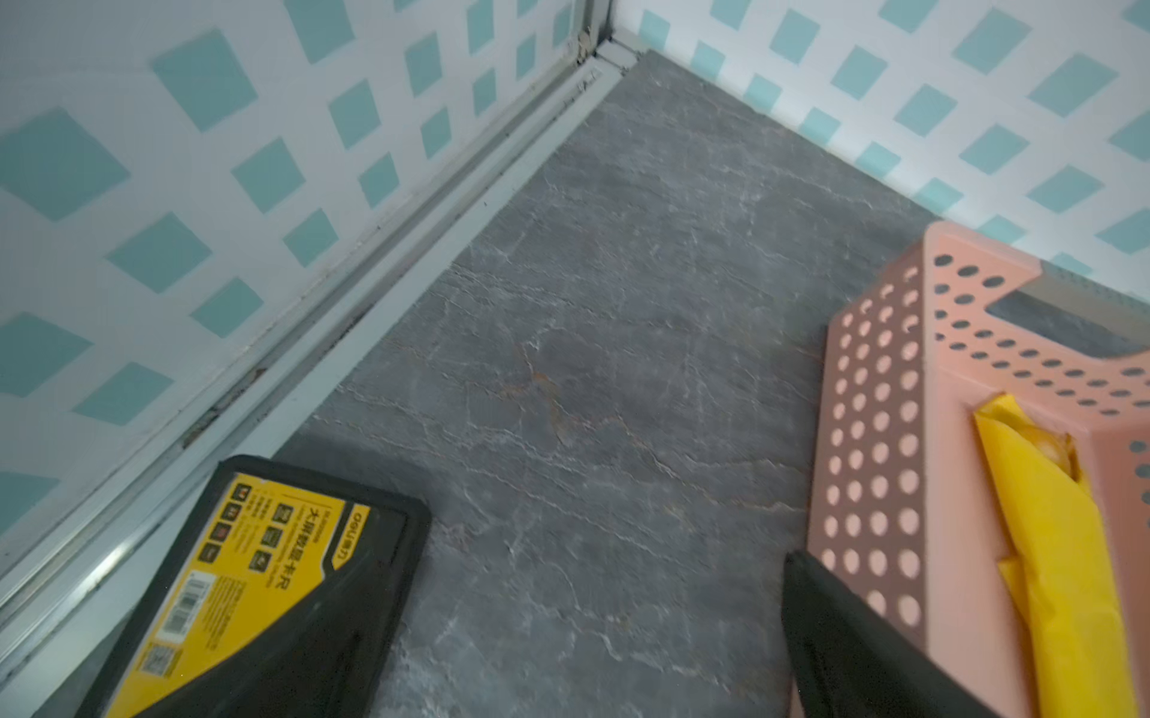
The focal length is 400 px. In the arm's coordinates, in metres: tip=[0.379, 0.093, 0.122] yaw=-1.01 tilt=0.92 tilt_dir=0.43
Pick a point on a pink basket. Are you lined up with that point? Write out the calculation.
Pink basket: pixel (904, 532)
Spot straight below the gripper: (539, 564)
Error right in the image: about 0.133 m
Error up in the image: about 0.010 m
Image right, in the arm's axes = (cos(yaw), sin(yaw)) = (cos(-1.01), sin(-1.01)) = (0.532, -0.847)
Image up, in the arm's axes = (-sin(yaw), cos(yaw)) = (0.847, 0.532)
Move = error right * image right + error up * image up = 0.133 * (0.532, -0.847) + 0.010 * (0.847, 0.532) = (0.079, -0.107) m
Target = tip + move = (0.379, 0.093) + (0.079, -0.107) = (0.458, -0.014) m
Distance to move = sqrt(0.079^2 + (-0.107)^2) = 0.133 m
Lined up (within 0.02 m)? 0.133 >= 0.02, so no
